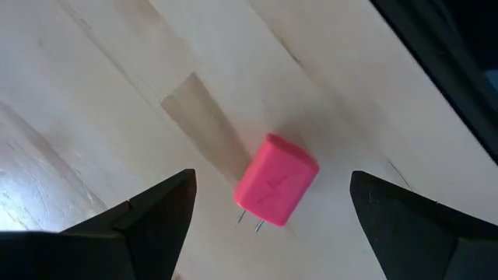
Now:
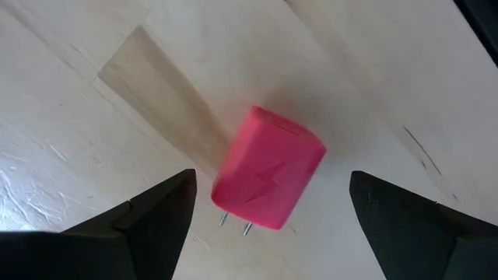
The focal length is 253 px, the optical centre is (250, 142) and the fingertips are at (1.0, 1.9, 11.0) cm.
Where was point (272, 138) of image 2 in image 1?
[280, 158]
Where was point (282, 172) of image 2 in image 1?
[286, 182]
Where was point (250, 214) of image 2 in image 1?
[261, 211]
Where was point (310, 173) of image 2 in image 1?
[307, 185]
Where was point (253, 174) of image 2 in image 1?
[265, 182]
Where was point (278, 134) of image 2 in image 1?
[284, 155]
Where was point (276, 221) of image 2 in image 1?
[280, 219]
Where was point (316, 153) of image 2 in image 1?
[311, 171]
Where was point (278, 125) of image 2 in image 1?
[284, 148]
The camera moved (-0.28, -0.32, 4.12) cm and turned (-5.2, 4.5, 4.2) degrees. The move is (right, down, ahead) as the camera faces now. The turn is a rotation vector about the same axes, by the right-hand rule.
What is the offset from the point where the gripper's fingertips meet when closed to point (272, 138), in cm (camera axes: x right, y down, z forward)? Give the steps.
Match in image 1: (280, 158)
Lens distortion: small
Without the rotation = (280, 158) rotated by (5.2, -4.5, -4.2) degrees = (260, 133)
Parallax in x = 260 - 272 = -12 px
Pixels from centre = 260 - 250 = 10 px
Depth = (focal length × move right - pixels from centre × move ahead) / parallax = (253 × (-0.28) - 10 × 4.12) / (-12) = (-70.84 - 41.2) / (-12) = -112.04 / (-12) = 9.3 cm
Right of the camera = (x - centre x) × depth / focal length = (272 - 250) × 9.3 / 253 = 0.8 cm
Down from the camera = (y - centre y) × depth / focal length = (138 - 142) × 9.3 / 253 = -0.1 cm
From the fingertips = (right, down, depth) - fingertips = (0.8, -0.1, 9.3) - (1.0, 1.9, 11.0) = (-0.2, -2.0, -1.7) cm
Between the fingers? no
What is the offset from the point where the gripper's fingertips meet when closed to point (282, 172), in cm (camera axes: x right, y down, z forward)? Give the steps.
Match in image 1: (286, 182)
Lens distortion: small
Without the rotation = (286, 182) rotated by (5.2, -4.5, -4.2) degrees = (268, 157)
Parallax in y = 157 - 172 = -15 px
Pixels from centre = 157 - 142 = 15 px
Depth = (focal length × move down - pixels from centre × move ahead) / parallax = (253 × (-0.32) - 15 × 4.12) / (-15) = (-80.96 - 61.8) / (-15) = -142.76 / (-15) = 9.5 cm
Right of the camera = (x - centre x) × depth / focal length = (282 - 250) × 9.5 / 253 = 1.2 cm
Down from the camera = (y - centre y) × depth / focal length = (172 - 142) × 9.5 / 253 = 1.1 cm
From the fingertips = (right, down, depth) - fingertips = (1.2, 1.1, 9.5) - (1.0, 1.9, 11.0) = (0.2, -0.8, -1.5) cm
Between the fingers? maybe
